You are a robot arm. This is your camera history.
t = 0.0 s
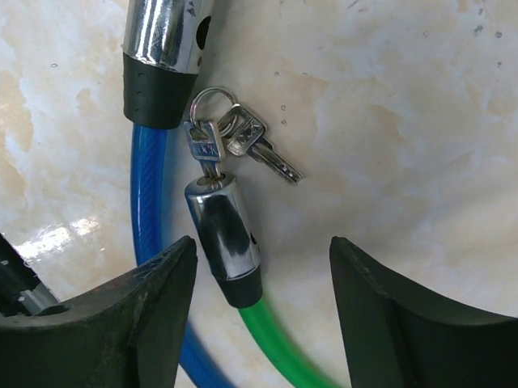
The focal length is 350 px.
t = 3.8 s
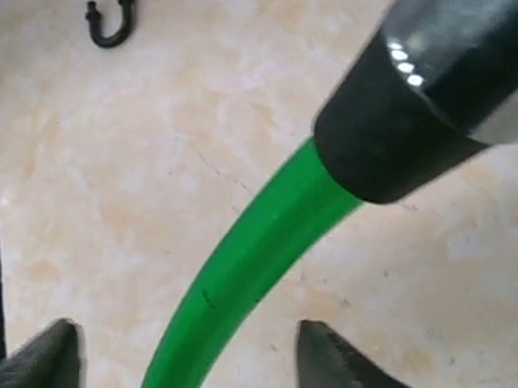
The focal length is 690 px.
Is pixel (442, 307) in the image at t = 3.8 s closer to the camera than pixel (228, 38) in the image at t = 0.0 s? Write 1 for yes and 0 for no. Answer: 0
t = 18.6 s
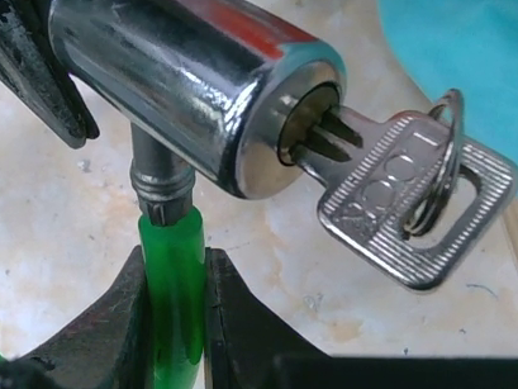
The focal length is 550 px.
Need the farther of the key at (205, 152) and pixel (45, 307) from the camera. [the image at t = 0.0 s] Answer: pixel (45, 307)
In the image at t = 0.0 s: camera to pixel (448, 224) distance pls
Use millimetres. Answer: 151 mm
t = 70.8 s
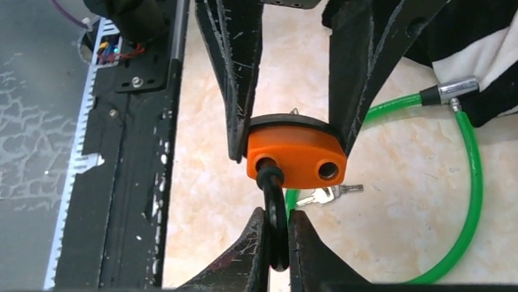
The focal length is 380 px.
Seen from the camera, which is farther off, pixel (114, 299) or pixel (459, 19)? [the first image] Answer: pixel (459, 19)
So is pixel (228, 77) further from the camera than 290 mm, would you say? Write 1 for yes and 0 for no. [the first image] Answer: 0
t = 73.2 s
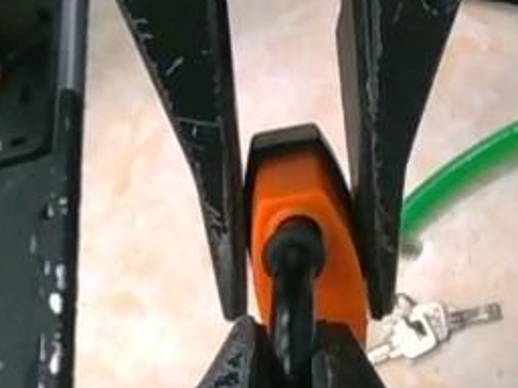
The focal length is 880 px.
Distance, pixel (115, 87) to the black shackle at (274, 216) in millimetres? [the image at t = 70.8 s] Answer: 451 mm
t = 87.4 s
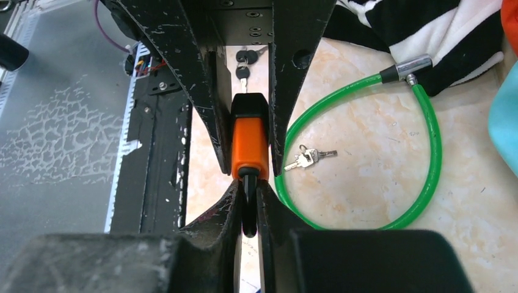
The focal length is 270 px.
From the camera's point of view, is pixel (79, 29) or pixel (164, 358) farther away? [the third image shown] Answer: pixel (164, 358)
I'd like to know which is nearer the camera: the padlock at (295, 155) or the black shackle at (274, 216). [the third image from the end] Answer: the black shackle
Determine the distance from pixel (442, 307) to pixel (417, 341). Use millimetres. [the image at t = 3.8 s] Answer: 18 mm
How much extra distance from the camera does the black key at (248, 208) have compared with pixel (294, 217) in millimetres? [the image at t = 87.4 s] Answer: 32 mm
